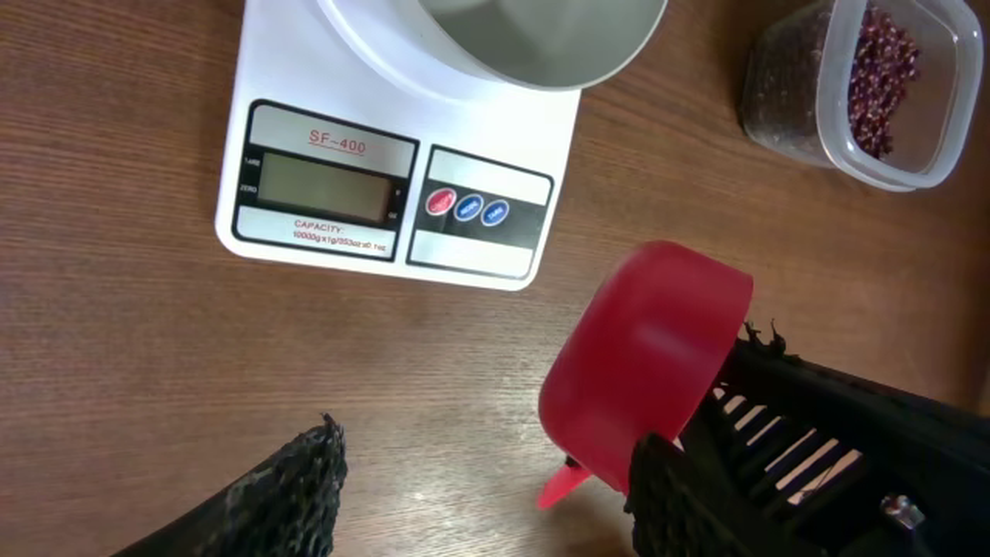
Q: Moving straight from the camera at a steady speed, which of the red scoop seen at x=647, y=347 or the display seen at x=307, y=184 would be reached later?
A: The display.
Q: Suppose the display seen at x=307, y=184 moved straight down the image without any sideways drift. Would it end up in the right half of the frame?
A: No.
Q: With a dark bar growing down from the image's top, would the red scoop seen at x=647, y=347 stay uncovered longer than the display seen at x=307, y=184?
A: Yes.
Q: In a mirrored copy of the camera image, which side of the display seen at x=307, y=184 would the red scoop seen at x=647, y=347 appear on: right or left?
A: Left.
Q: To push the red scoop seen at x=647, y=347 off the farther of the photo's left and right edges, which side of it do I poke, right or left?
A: Right.
